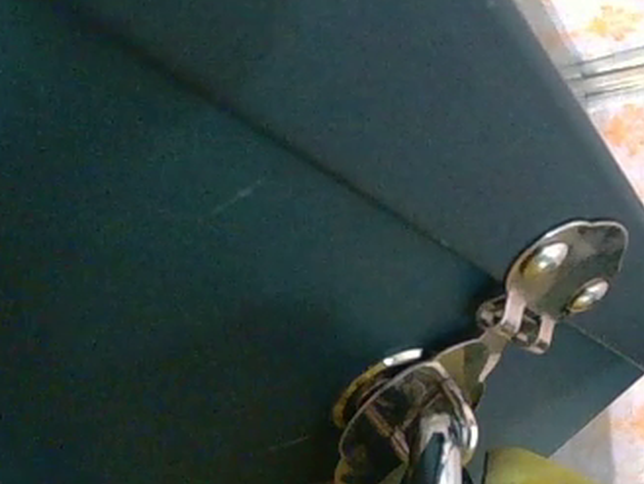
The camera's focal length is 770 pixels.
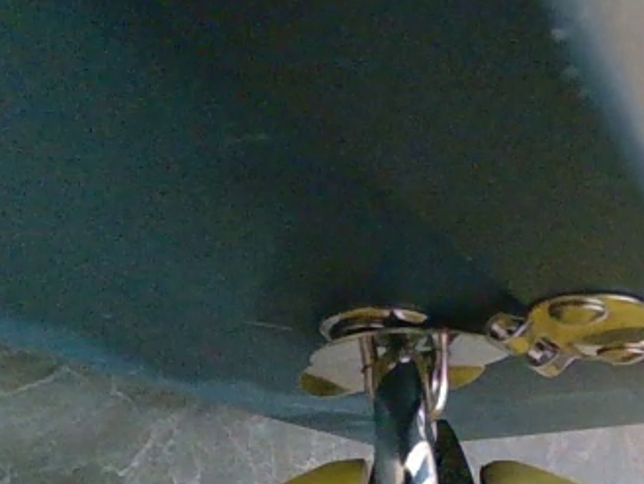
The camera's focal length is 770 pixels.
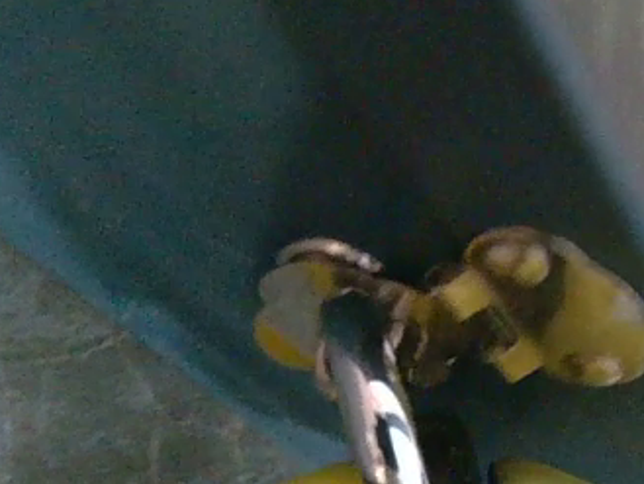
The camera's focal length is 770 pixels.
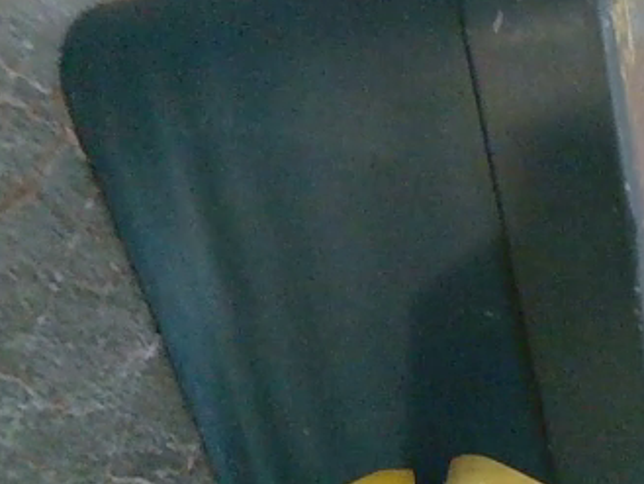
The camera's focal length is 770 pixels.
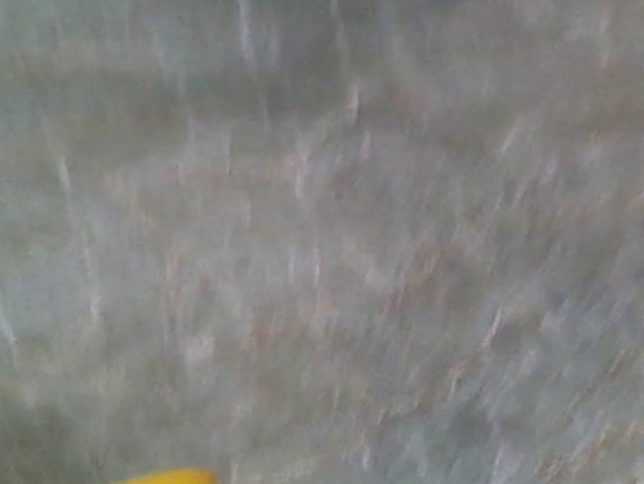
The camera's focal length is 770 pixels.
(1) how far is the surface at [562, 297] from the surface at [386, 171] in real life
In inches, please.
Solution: Estimated: 2.3in.
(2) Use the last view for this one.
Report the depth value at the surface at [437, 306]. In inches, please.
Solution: 6.5in.
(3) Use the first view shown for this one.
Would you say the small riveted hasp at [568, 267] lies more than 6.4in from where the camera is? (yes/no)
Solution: no
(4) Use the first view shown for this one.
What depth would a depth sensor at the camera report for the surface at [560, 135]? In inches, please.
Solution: Depth: 2.7in.
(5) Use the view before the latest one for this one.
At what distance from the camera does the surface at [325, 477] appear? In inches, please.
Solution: Maybe 4.6in.
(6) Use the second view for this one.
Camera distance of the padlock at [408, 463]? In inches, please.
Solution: Looks like 2.4in.
